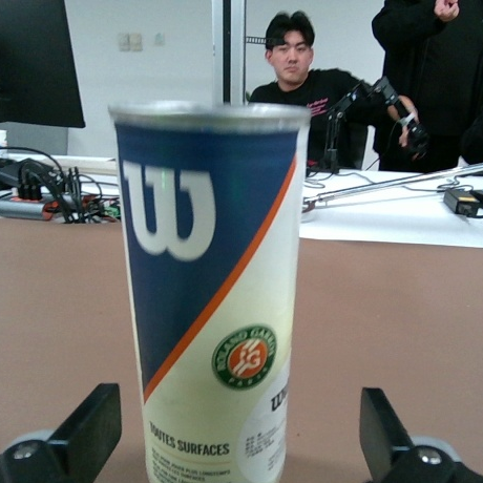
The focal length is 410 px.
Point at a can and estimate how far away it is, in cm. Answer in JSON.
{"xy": [211, 175], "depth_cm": 12.8}
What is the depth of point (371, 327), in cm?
40.6
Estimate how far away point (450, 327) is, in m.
0.41
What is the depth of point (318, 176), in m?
1.14
